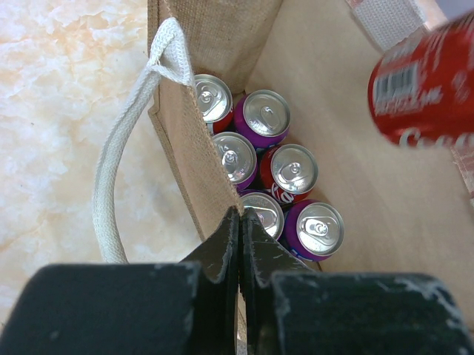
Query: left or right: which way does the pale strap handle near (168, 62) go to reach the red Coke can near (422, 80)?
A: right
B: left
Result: A: right
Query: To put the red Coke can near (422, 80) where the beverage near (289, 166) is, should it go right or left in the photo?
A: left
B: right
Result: A: left
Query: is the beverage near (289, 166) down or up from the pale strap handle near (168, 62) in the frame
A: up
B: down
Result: B: down
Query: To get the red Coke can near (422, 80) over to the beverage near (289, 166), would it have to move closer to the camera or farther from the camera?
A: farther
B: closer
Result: A: farther
